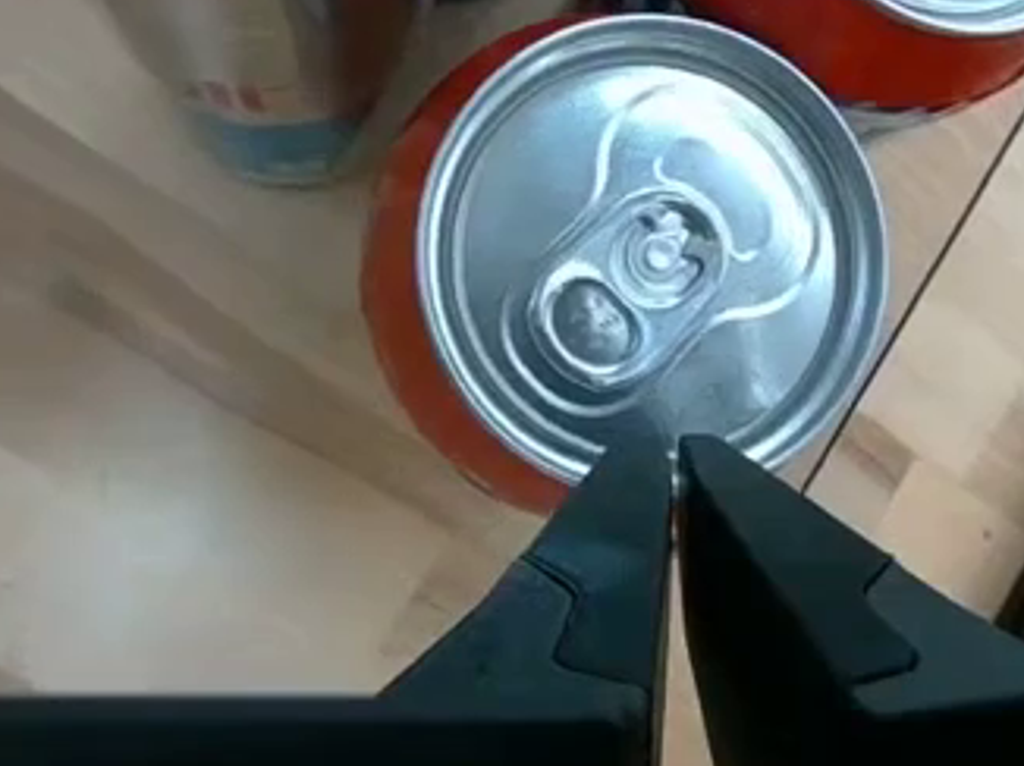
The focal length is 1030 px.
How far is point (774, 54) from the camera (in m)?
0.122
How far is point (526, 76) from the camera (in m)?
0.115
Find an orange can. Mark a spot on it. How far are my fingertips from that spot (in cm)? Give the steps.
Where the fingertips would meet: pixel (693, 492), depth: about 10.9 cm
Orange can: pixel (654, 290), depth: about 11.7 cm
Forward = object depth - fingertip depth = 11.7 - 10.9 = 0.8 cm
Right of the fingertips: about -0.4 cm
Down from the fingertips: about -2.2 cm
Distance = sqrt(forward^2 + right^2 + down^2) = sqrt(0.8^2 + (-0.4)^2 + (-2.2)^2) = 2.4 cm
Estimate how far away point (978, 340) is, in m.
0.308
